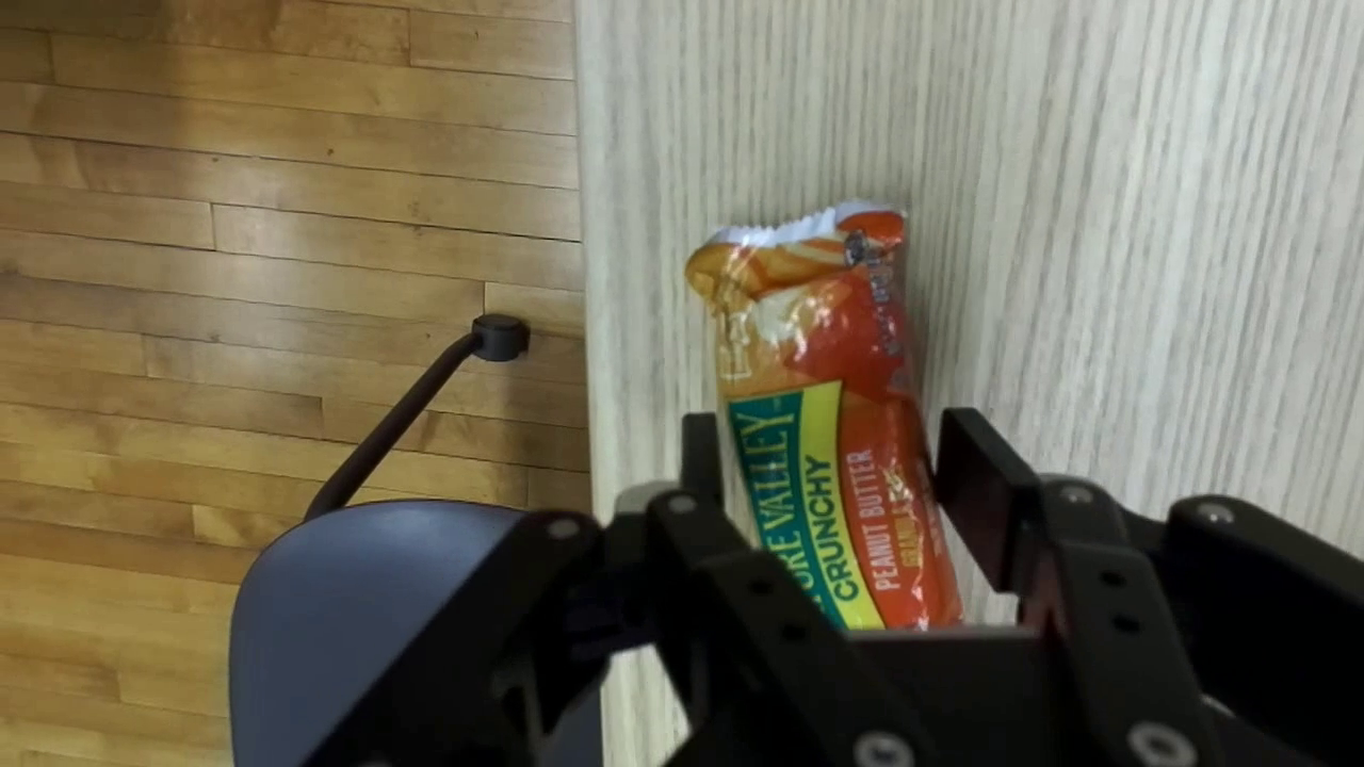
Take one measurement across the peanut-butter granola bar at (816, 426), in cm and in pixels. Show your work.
True size ≈ 4.0 cm
Edge pixels: (732, 439), (920, 411)
Size in pixels = √((920 − 732)² + (439 − 411)²) = 190 px
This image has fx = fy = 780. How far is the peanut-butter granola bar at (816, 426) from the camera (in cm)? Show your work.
Distance from the camera = focal length × true size ÷ size in pixels = 780 × 4.0 ÷ 190 = 16.4 cm
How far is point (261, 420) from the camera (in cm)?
101.2
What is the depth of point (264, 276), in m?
0.953
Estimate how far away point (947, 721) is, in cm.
8.1
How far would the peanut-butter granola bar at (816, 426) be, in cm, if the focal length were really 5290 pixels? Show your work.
Distance from the camera = focal length × true size ÷ size in pixels = 5290 × 4.0 ÷ 190 = 111.4 cm
